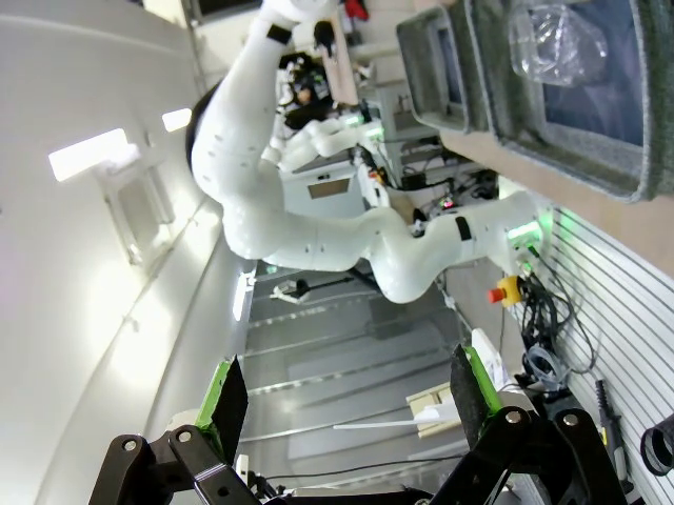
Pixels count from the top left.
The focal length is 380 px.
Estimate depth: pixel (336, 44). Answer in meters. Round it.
1.97
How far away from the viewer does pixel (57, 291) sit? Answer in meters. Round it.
1.63
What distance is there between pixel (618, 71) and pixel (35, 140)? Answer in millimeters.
2444
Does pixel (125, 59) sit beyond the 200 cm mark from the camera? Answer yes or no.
yes
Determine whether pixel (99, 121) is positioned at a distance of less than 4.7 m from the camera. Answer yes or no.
yes
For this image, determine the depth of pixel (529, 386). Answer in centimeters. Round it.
88
